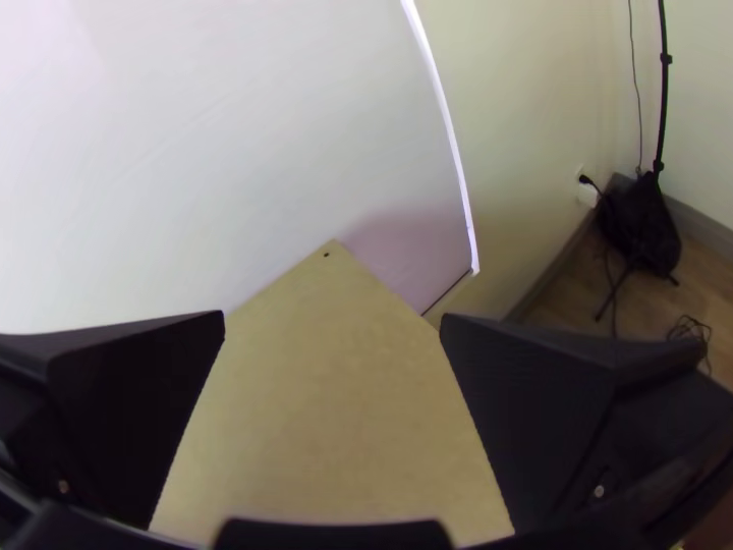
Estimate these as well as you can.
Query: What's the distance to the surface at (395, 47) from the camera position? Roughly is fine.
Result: around 41 centimetres
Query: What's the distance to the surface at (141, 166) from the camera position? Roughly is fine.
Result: around 31 centimetres
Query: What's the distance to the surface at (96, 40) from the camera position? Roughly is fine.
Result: around 21 centimetres
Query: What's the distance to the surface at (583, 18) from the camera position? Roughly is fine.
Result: around 64 centimetres
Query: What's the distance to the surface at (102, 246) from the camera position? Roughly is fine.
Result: around 32 centimetres
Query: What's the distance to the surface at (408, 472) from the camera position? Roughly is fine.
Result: around 23 centimetres
